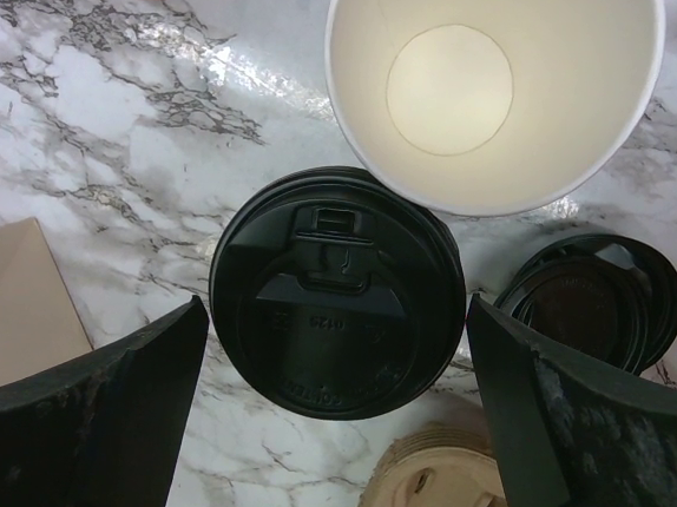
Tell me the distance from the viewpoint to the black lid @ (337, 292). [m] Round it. 0.15
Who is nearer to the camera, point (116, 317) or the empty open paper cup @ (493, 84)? empty open paper cup @ (493, 84)
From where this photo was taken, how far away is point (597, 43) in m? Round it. 0.13
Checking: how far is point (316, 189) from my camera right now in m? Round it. 0.14
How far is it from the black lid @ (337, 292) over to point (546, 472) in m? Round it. 0.08
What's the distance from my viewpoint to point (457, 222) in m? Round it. 0.26
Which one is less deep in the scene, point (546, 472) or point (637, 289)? point (546, 472)
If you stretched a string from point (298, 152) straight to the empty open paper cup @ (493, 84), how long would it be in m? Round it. 0.11
